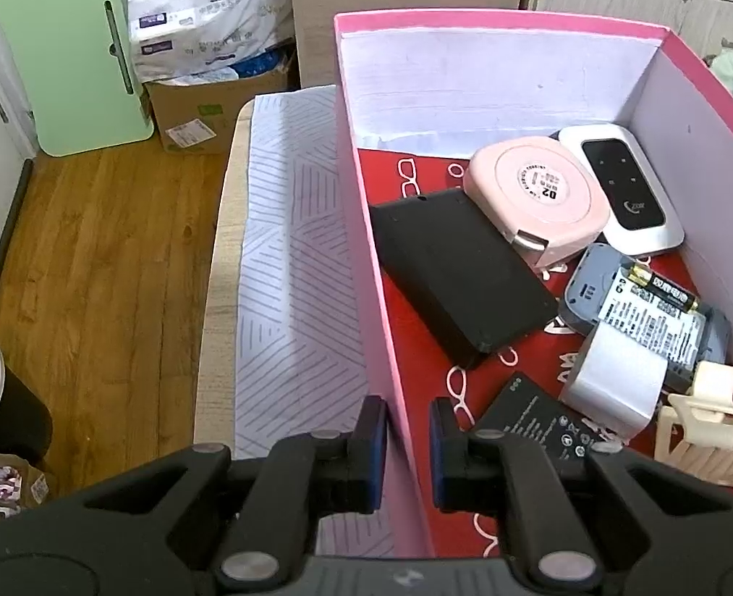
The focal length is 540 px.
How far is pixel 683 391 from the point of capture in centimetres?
23.8

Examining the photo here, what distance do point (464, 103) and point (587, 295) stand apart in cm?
13.9

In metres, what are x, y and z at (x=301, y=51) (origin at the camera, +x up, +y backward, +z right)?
(0.507, -1.034, -0.140)

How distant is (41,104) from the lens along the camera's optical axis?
4.236 feet

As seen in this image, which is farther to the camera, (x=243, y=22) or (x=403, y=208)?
(x=243, y=22)

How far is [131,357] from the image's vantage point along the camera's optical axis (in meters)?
1.086

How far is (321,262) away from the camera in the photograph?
29.0 cm

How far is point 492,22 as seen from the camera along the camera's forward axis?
268 mm

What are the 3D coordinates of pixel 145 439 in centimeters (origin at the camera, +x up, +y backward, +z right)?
(-28.0, -98.9, -44.2)

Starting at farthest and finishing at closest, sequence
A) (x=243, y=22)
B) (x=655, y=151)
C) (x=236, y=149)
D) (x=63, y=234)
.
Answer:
(x=63, y=234) → (x=243, y=22) → (x=236, y=149) → (x=655, y=151)

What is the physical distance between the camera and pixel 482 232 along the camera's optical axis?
26.6cm

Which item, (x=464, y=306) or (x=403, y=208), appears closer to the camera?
(x=464, y=306)

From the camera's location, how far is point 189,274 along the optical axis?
1.194 metres

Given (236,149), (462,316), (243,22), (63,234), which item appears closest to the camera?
(462,316)

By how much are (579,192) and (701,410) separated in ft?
0.449

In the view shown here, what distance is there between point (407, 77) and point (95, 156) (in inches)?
56.38

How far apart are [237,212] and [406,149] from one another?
0.110 m

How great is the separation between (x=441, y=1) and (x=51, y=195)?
3.819 ft

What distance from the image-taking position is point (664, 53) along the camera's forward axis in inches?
10.95

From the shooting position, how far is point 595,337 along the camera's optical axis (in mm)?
240

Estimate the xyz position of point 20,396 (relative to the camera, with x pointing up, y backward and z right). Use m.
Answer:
(-0.193, -0.881, -0.671)

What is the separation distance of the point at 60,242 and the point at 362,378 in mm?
1303

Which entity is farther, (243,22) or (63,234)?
(63,234)
